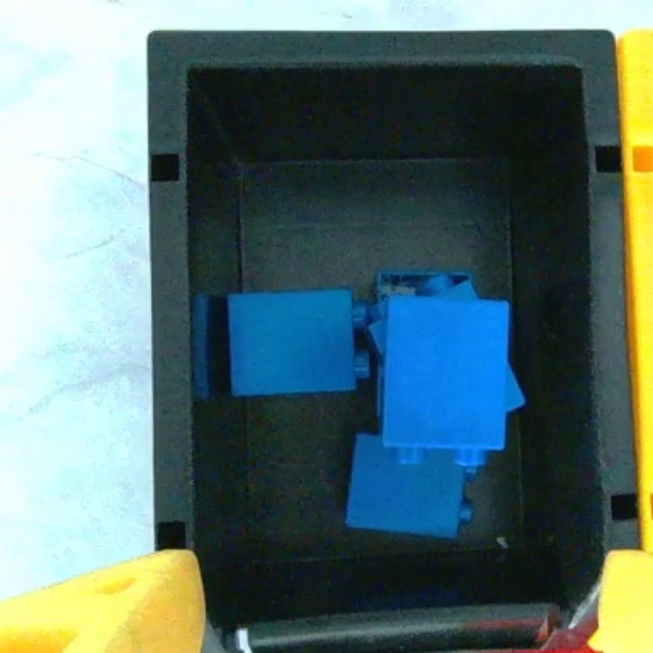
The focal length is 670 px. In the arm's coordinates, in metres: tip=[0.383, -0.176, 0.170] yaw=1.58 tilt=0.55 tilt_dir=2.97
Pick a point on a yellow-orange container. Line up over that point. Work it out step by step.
Yellow-orange container: pixel (641, 283)
Going straight down, the gripper lands at: (356, 473)
Gap right in the image ≈ 0.070 m
Gap up in the image ≈ 0.054 m
Image right, in the arm's axes = (cos(yaw), sin(yaw)) = (cos(1.58), sin(1.58)) = (-0.009, 1.000)
Image up, in the arm's axes = (-sin(yaw), cos(yaw)) = (-1.000, -0.009)
Move = gap right × image right + gap up × image up = 0.070 × (-0.009, 1.000) + 0.054 × (-1.000, -0.009) = (-0.055, 0.070) m
New position = tip + move = (0.383, -0.176) + (-0.055, 0.070) = (0.328, -0.106) m
Length of the move = √((-0.055)² + 0.070²) = 0.089 m
Lined up to begin with (within 0.02 m)? 0.089 ≥ 0.02, so no
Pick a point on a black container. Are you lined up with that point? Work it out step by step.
Black container: pixel (176, 266)
Going straight down, the gripper lands at: (356, 473)
Gap right in the image ≈ -0.046 m
Gap up in the image ≈ 0.058 m
Image right, in the arm's axes = (cos(yaw), sin(yaw)) = (cos(1.58), sin(1.58)) = (-0.009, 1.000)
Image up, in the arm's axes = (-sin(yaw), cos(yaw)) = (-1.000, -0.009)
Move = gap right × image right + gap up × image up = -0.046 × (-0.009, 1.000) + 0.058 × (-1.000, -0.009) = (-0.058, -0.047) m
New position = tip + move = (0.383, -0.176) + (-0.058, -0.047) = (0.325, -0.223) m
Length of the move = √((-0.058)² + (-0.047)²) = 0.075 m
Lined up (within 0.02 m)? 0.075 ≥ 0.02, so no
